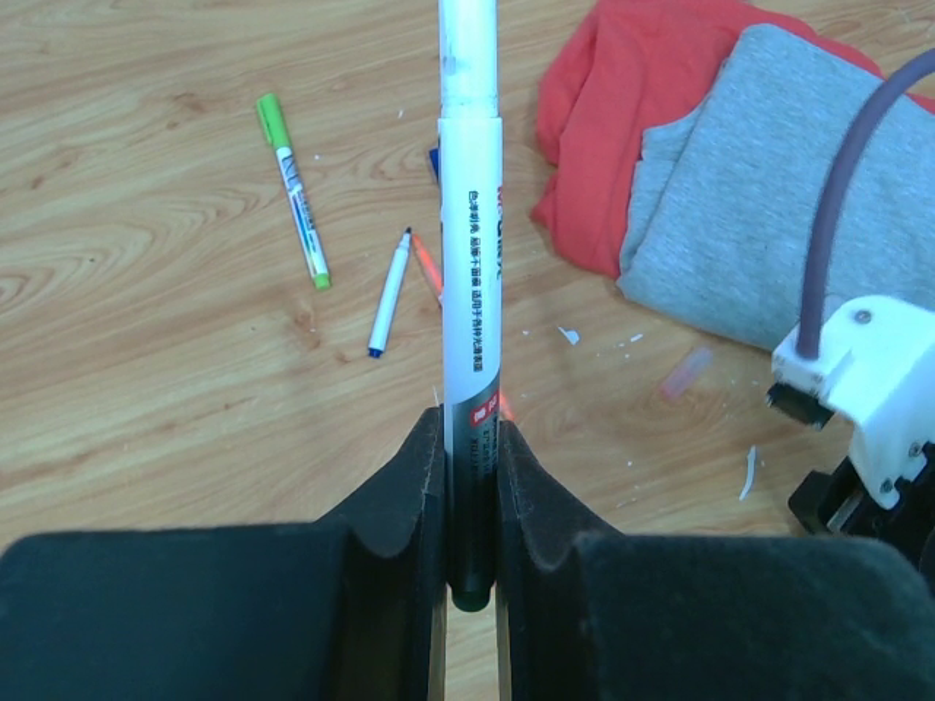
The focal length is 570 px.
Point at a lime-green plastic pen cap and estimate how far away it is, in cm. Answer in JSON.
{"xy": [268, 105], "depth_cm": 37.8}
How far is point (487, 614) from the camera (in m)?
0.332
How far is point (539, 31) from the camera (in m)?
0.401
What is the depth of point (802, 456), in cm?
34.9
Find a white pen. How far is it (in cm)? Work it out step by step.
Pixel: (398, 269)
Opposite edges: (374, 357), (406, 228)
Size in the image = √((406 − 374)² + (357 − 228)²) = 133 px
Physical size ≈ 8.6 cm
Depth = focal length × physical size ÷ size in the image = 570 × 8.6 ÷ 133 = 36.9 cm
